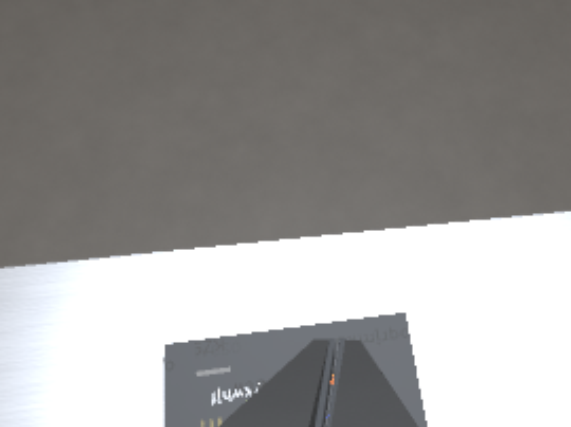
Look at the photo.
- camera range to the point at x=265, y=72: 1.44 m
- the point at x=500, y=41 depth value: 1.48 m
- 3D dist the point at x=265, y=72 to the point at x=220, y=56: 0.09 m
